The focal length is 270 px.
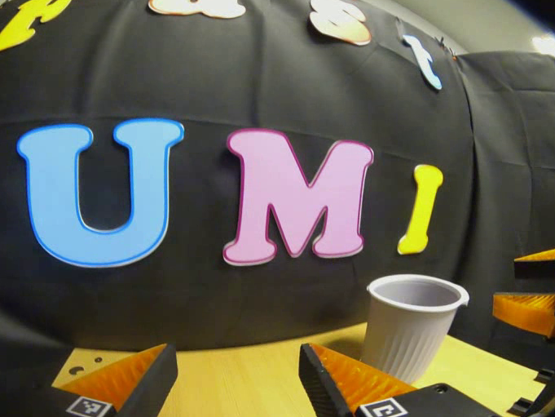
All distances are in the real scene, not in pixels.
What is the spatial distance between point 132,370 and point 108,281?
423 mm

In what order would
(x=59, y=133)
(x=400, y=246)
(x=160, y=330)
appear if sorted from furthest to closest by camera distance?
(x=400, y=246)
(x=160, y=330)
(x=59, y=133)

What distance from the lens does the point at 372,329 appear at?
47.3cm

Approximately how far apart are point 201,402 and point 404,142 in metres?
0.857

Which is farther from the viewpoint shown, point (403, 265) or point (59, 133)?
point (403, 265)

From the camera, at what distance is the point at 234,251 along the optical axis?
0.508m

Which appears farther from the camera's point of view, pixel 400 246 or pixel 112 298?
pixel 400 246

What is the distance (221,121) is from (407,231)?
59.4 centimetres

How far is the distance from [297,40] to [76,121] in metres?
0.493

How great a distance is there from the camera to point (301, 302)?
0.601 m

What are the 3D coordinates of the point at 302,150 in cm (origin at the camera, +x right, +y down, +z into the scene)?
(5.4, -13.5, 52.5)

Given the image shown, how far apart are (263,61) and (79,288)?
0.648 meters

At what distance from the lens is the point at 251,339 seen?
0.571 meters

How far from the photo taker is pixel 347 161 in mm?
569

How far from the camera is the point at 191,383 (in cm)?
42.7

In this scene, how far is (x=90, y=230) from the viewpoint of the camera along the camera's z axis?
0.380m

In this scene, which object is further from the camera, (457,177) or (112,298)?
(457,177)

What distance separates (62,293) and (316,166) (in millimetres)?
625

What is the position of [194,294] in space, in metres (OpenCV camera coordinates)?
(-0.170, 0.202, 0.494)

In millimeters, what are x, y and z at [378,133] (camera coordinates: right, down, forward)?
(258, -215, 600)

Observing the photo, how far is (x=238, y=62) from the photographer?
1.435ft

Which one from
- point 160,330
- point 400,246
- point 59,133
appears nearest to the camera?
point 59,133

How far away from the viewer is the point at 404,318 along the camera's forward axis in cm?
40.9
